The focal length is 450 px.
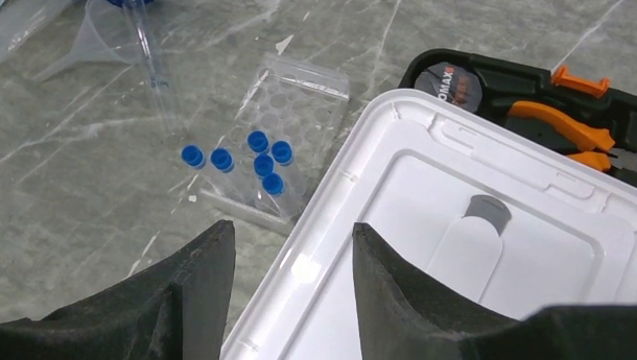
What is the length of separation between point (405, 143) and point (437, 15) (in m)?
0.158

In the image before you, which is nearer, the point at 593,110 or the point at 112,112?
the point at 593,110

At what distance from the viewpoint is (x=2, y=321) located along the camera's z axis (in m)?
0.356

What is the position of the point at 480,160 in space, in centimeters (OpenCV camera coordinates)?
(11.6, -1.4, 32.7)

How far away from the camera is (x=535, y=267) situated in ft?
0.993

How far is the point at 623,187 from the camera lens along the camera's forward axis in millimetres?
303

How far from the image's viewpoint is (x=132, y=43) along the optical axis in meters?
0.432

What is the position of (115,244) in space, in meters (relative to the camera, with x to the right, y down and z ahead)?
(-0.169, 0.054, 0.372)

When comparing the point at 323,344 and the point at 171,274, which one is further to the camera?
the point at 323,344

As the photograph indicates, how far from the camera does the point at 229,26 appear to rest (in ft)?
1.411

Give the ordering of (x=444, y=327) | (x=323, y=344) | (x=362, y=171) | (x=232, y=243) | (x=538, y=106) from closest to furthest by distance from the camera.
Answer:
(x=444, y=327)
(x=232, y=243)
(x=323, y=344)
(x=362, y=171)
(x=538, y=106)

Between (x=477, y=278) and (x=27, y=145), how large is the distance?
0.400m

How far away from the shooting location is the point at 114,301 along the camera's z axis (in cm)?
8.1

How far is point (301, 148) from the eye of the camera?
0.383 meters

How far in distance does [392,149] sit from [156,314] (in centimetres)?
27.0

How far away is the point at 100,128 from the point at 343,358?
0.291 meters

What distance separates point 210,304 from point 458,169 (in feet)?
0.814

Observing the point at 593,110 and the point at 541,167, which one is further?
the point at 593,110

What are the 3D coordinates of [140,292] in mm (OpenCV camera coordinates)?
(-34, 22, 86)

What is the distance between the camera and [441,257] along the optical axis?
0.309 m

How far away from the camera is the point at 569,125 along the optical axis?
34.3 centimetres

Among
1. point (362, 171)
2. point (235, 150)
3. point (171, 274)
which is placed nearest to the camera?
point (171, 274)

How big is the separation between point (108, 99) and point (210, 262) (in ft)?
1.189
